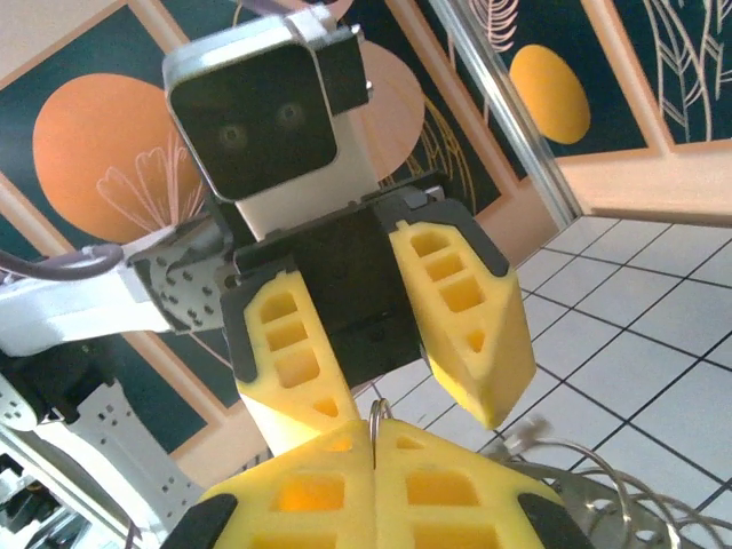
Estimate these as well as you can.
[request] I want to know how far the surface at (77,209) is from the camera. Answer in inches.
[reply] Maybe 28.0 in.
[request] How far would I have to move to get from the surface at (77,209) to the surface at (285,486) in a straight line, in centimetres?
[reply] Roughly 79.5 cm in a straight line.
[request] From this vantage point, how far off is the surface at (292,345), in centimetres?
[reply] Approximately 12.0 cm.
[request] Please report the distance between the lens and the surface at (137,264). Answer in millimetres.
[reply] 265 mm, roughly.
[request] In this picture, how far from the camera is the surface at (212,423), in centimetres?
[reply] 83.0 cm from the camera.
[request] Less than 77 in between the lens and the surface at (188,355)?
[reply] yes
